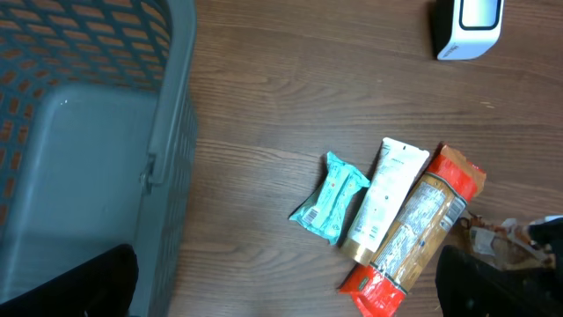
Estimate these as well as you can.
Question: Distance, please: fingertips to the teal packet at (319, 215).
Answer: 13.8 inches, roughly.

Question: Compared with the jaws, is the tube at (403, 158) on the left or the right?
Answer: That's right.

Question: how far in front of the tool tip is the tube at (403, 158), along the approach
Answer: 13.8 inches.

